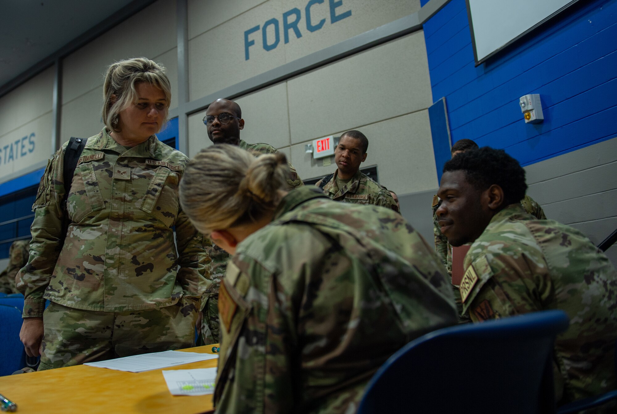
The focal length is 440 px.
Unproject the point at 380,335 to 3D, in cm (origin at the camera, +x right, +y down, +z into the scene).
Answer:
(11, 19, 65)

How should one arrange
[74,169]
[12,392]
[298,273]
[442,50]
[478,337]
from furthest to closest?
[442,50] > [74,169] > [12,392] > [298,273] > [478,337]

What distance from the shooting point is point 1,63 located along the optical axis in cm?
775

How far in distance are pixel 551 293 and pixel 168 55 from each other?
589cm

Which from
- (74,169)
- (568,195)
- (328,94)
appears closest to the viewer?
(74,169)

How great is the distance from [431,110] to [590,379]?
3085 millimetres

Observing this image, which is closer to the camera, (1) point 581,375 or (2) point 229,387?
(2) point 229,387

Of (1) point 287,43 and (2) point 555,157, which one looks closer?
(2) point 555,157

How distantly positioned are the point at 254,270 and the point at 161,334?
1.03 metres

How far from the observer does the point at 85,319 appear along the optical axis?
1449 mm

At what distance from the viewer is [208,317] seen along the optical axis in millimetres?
2418

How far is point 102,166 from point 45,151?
7049 millimetres

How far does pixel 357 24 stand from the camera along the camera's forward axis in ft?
14.4

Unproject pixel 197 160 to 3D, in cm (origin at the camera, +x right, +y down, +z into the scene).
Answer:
(-22, -9, 87)

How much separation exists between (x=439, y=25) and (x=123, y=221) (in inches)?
128

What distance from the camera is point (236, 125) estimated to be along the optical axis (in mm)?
2535

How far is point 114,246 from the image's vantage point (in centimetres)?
152

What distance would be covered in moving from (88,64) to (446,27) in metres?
5.80

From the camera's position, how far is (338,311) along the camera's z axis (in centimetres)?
66

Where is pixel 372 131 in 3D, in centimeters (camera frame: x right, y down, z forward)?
(61, -71, 423)

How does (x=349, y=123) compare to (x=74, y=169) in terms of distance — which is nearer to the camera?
(x=74, y=169)

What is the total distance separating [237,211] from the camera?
841 mm

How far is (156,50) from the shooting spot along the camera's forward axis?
6098 millimetres
